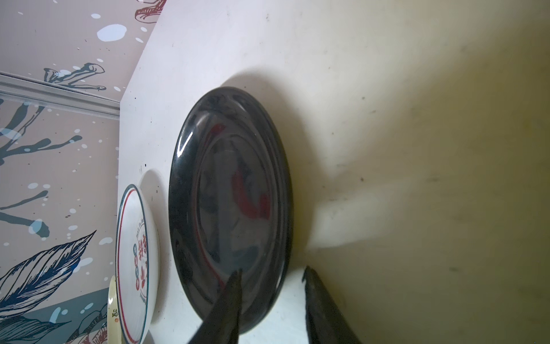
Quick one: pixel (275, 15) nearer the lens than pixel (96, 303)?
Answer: Yes
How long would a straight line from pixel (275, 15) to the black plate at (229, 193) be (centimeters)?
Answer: 11 centimeters
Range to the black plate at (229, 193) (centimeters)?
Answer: 13 centimeters
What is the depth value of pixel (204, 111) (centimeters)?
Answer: 15 centimeters
